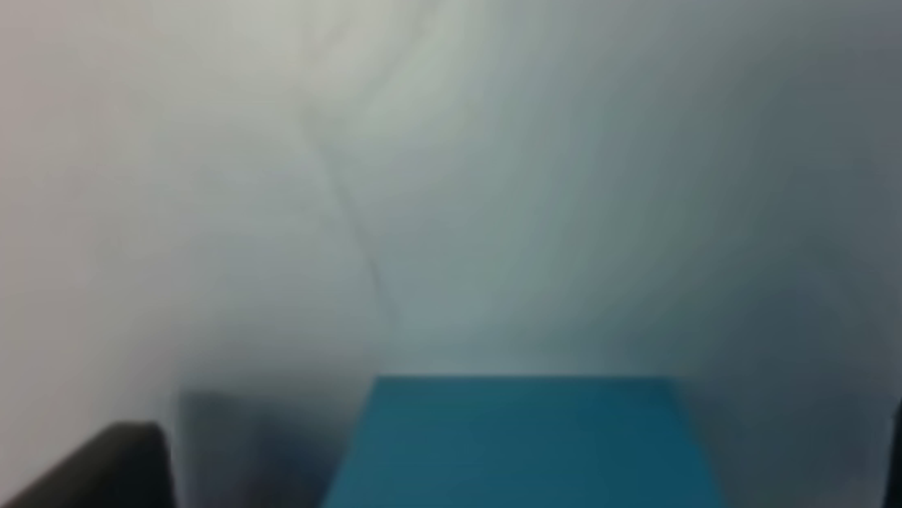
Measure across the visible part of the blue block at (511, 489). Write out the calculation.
Real size: about 4.0 cm
Edge pixels: (331, 489), (717, 489)
Size in the image = 717 - 331 = 386 px
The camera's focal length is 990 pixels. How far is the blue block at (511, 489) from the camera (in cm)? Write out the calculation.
Depth = focal length * real size / size in the image = 990 * 4.0 / 386 = 10.3 cm
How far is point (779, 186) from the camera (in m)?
0.125
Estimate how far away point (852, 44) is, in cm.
12.1
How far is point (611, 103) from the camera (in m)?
0.124
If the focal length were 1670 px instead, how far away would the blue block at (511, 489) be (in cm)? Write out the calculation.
Depth = focal length * real size / size in the image = 1670 * 4.0 / 386 = 17.3 cm
